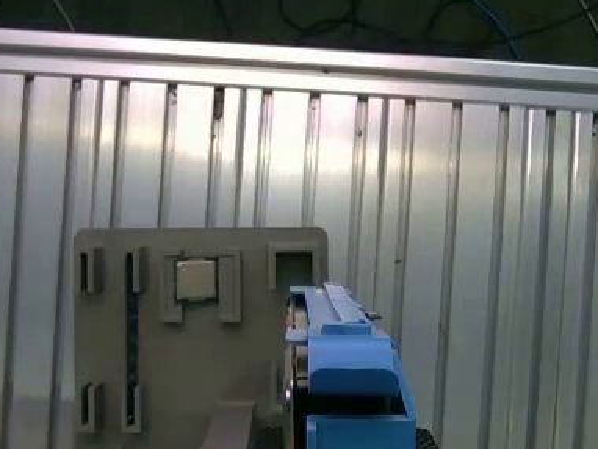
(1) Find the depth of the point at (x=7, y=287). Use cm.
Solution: 51 centimetres
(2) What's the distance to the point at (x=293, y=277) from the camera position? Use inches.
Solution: 20 inches
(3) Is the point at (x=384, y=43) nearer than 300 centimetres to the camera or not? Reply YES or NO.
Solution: YES
